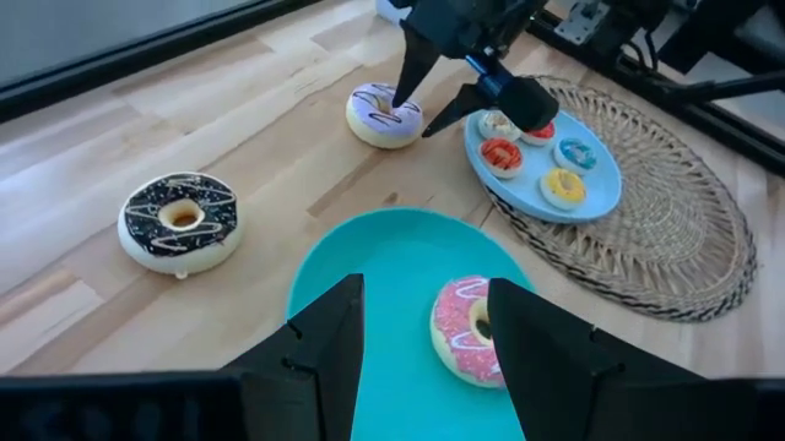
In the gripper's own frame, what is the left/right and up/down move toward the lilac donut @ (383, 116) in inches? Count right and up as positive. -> [-0.9, +0.9]
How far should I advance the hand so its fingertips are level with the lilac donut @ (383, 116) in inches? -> 12.1
